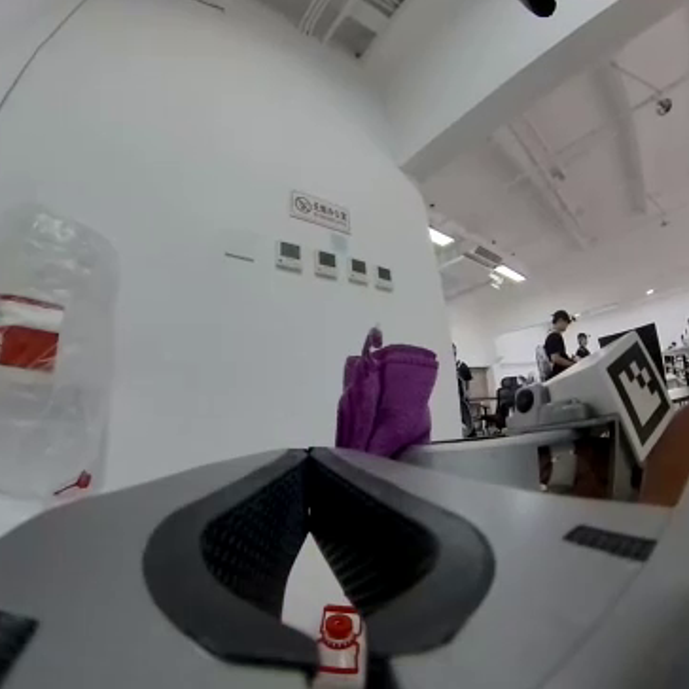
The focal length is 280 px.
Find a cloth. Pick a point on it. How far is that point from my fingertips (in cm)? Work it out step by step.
Where the fingertips would meet: at (325, 435), depth ≈ 11.0 cm
Cloth: at (387, 398), depth ≈ 13.5 cm
Forward = object depth - fingertip depth = 13.5 - 11.0 = 2.5 cm
Right of the fingertips ≈ 3.2 cm
Down from the fingertips ≈ -0.7 cm
Distance = √(forward² + right² + down²) = √(2.5² + 3.2² + (-0.7)²) = 4.1 cm
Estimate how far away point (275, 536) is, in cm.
7.8
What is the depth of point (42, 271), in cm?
33.4
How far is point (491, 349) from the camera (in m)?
5.40
